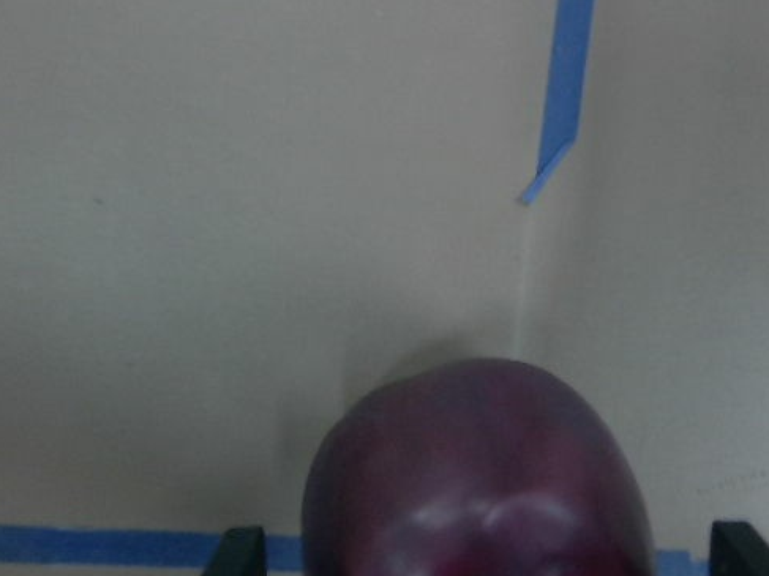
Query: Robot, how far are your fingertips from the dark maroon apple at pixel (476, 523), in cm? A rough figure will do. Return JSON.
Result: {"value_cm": 2}
